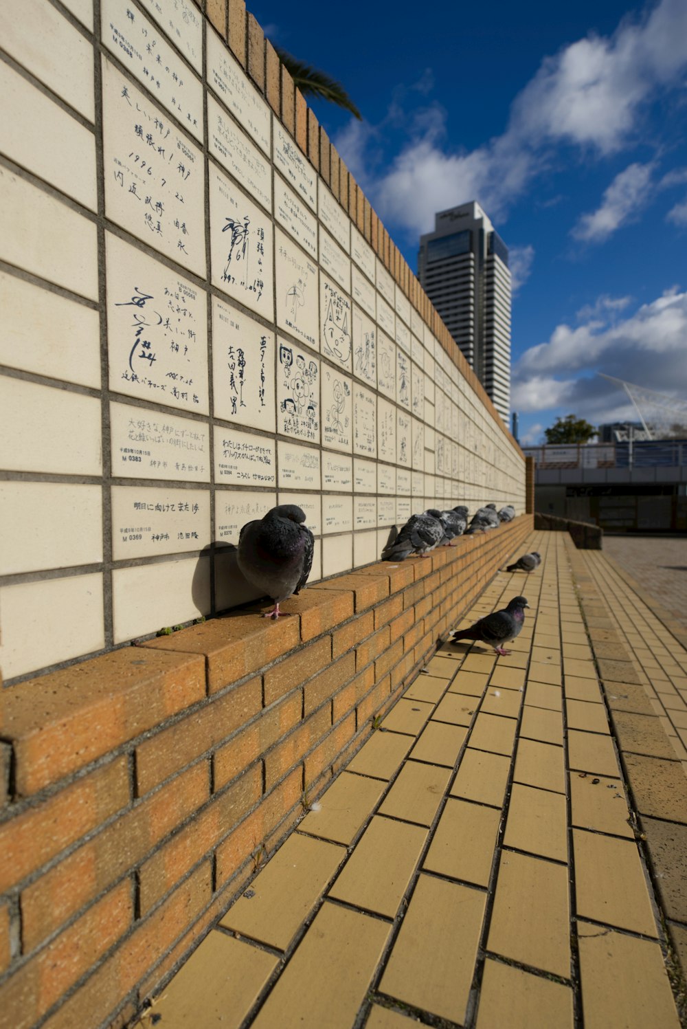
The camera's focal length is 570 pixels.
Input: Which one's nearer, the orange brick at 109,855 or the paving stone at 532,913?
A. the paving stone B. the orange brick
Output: B. the orange brick
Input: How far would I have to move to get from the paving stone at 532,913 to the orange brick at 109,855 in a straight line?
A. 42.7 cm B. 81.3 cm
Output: A. 42.7 cm
